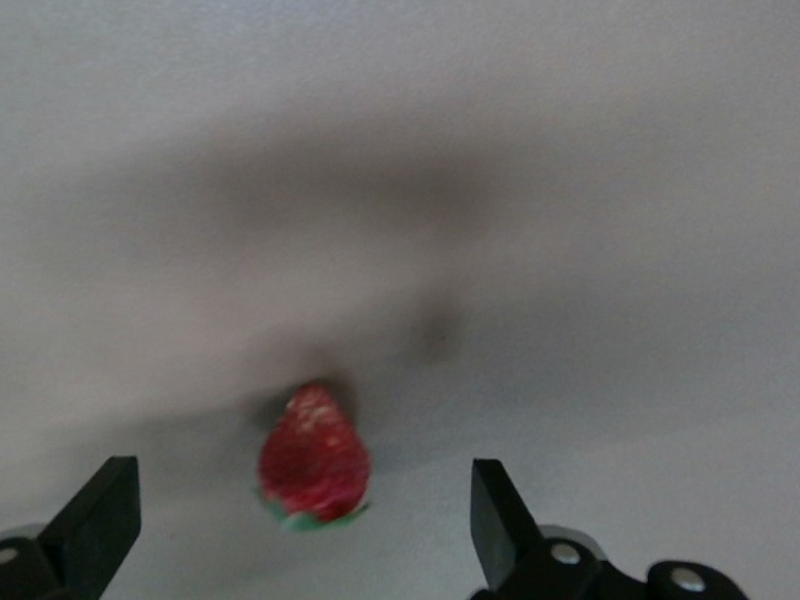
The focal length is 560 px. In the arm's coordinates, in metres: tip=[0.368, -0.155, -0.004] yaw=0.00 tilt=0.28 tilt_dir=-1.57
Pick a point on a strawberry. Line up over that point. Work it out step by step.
Strawberry: pixel (313, 468)
Spot straight below the gripper: (306, 470)
Offset right in the picture: about 0.003 m
Offset up in the picture: about 0.015 m
Picture right, in the arm's axes = (cos(yaw), sin(yaw)) = (cos(0.00), sin(0.00)) = (1.000, 0.000)
Picture up, in the arm's axes = (-sin(yaw), cos(yaw)) = (0.000, 1.000)
Move = offset right * picture right + offset up * picture up = 0.003 * (1.000, 0.000) + 0.015 * (0.000, 1.000) = (0.003, 0.015) m
Goal = tip + move = (0.368, -0.155) + (0.003, 0.015) = (0.371, -0.140) m
Length of the move = sqrt(0.003^2 + 0.015^2) = 0.015 m
Lined up before moving (within 0.02 m)? 0.015 < 0.02, so yes
